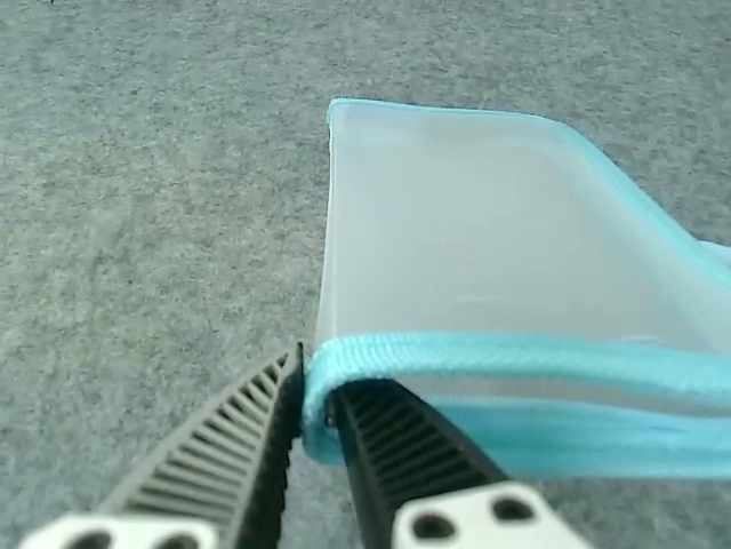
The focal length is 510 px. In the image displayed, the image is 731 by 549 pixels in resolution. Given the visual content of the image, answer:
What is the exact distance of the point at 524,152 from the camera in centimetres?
26.6

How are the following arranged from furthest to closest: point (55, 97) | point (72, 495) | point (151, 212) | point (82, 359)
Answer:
point (55, 97) > point (151, 212) > point (82, 359) > point (72, 495)

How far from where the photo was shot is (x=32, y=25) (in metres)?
0.352

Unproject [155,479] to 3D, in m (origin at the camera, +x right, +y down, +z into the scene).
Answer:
(-0.034, 0.033, 0.084)

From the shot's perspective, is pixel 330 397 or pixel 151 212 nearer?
pixel 330 397

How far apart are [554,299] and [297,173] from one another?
14.4cm

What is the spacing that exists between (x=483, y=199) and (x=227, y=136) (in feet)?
0.482

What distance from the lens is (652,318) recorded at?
0.209 metres

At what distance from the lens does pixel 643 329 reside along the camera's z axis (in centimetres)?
20.5

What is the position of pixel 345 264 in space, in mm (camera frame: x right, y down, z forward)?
(-8, -5, 224)

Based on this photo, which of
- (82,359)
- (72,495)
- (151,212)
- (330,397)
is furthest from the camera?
(151,212)

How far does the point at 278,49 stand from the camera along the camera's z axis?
0.336m

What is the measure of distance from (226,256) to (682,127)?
260mm

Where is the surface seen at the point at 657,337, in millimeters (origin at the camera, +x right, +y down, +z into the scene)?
(115, 24, 203)

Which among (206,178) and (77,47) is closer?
(206,178)

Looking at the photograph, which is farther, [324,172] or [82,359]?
[324,172]

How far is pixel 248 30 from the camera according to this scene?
0.348 metres

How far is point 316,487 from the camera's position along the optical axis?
188mm

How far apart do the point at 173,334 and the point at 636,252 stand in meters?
0.206

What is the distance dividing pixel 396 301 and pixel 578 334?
0.238 feet

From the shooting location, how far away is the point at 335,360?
0.372 ft

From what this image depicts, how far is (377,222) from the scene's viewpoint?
23.8cm

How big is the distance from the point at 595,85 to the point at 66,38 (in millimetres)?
342
